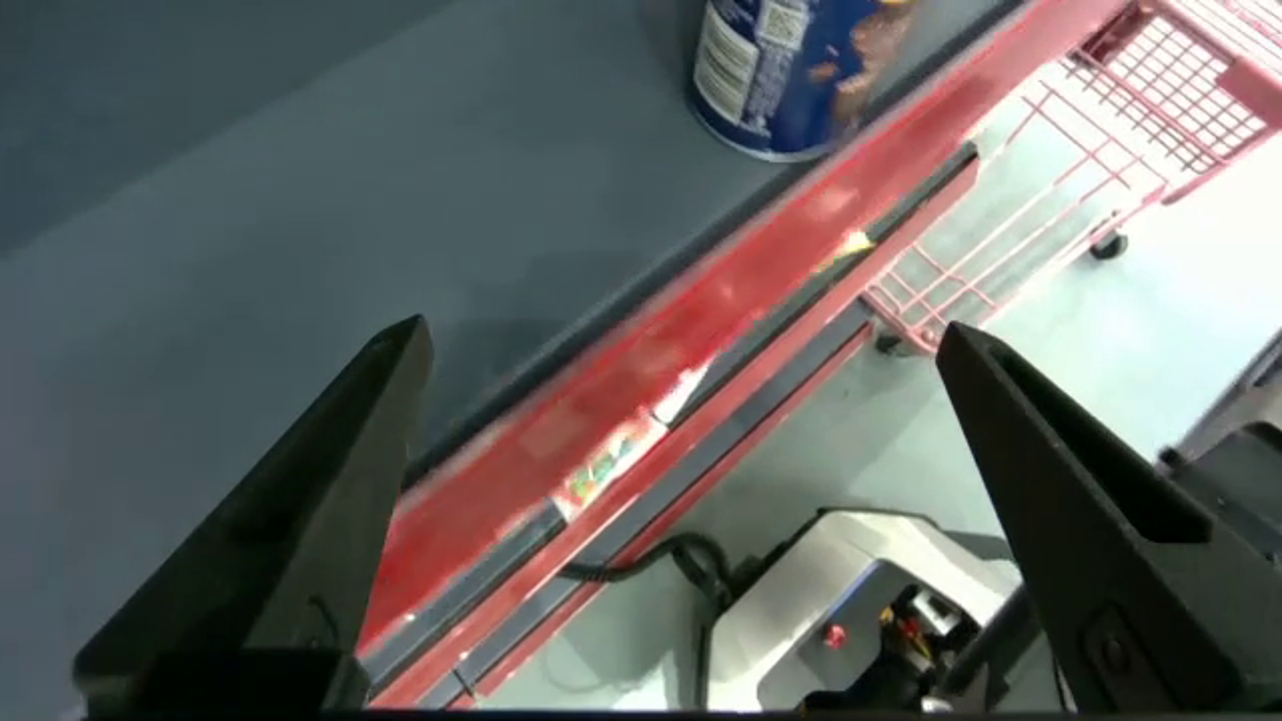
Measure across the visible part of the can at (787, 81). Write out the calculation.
Real size ≈ 5.7 cm
Edges: (694, 81), (872, 81)
Size in pixels = 872 - 694 = 178 px
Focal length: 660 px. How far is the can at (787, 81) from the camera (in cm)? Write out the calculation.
Distance = focal length × real size / size in pixels = 660 × 5.7 / 178 = 21.1 cm
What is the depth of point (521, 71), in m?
0.236
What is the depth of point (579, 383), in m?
0.201
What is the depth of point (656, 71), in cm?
23.9
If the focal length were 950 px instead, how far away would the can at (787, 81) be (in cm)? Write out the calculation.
Distance = focal length × real size / size in pixels = 950 × 5.7 / 178 = 30.4 cm
